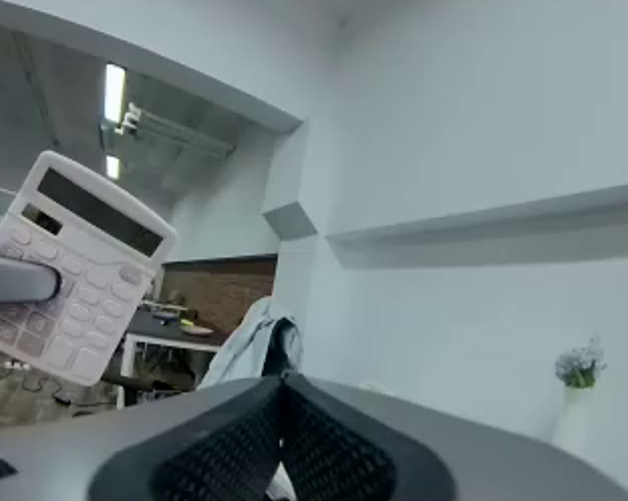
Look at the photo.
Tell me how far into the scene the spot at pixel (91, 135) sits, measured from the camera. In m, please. About 4.081m.
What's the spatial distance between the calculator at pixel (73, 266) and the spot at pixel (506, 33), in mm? About 1460mm.
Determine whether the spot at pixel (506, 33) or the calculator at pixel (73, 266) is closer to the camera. The calculator at pixel (73, 266).
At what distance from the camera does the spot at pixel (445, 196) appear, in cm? About 104.9cm.
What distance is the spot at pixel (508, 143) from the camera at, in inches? About 34.6in.
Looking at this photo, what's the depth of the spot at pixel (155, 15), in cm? About 117.5cm.
